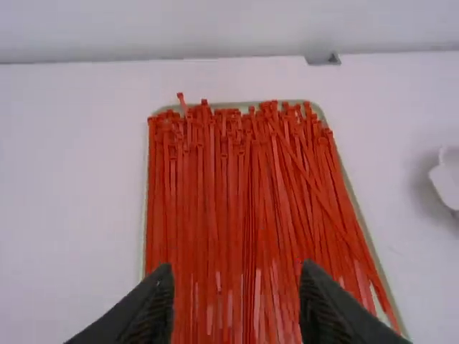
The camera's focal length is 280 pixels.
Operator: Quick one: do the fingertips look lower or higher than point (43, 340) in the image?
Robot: higher
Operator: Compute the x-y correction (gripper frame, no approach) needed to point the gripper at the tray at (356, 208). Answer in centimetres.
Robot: right 15.2, then down 12.0
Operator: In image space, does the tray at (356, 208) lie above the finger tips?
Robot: yes
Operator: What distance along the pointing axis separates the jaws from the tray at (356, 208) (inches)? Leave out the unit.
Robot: 8.9
